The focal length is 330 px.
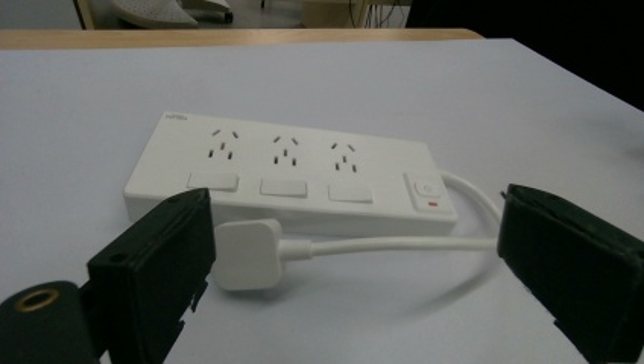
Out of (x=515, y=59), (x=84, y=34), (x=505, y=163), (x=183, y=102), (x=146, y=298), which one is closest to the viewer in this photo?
(x=146, y=298)

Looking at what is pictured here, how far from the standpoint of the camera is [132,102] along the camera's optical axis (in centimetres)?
28.6

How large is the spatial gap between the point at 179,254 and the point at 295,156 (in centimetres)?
16.7

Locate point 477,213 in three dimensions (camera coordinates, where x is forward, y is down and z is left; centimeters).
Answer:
(26.9, 2.5, -12.7)

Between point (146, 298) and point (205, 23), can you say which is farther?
point (205, 23)

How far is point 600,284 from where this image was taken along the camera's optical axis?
2.53 inches

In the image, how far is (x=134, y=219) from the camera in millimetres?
200

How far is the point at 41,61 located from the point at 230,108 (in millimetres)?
179

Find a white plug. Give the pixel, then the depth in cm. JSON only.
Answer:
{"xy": [245, 252], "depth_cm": 17.1}

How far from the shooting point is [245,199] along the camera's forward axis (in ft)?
0.660

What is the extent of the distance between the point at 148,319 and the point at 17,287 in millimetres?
160

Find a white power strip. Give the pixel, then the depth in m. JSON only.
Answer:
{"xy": [284, 170], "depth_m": 0.226}

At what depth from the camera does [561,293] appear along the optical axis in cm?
7.2

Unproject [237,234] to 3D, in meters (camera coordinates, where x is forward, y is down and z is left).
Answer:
(0.170, 0.027, 0.044)

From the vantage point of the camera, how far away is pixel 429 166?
262mm

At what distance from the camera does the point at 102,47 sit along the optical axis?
371 mm

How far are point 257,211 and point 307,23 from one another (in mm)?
2047

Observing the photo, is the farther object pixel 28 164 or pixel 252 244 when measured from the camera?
pixel 28 164

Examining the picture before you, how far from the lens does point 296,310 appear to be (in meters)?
0.184
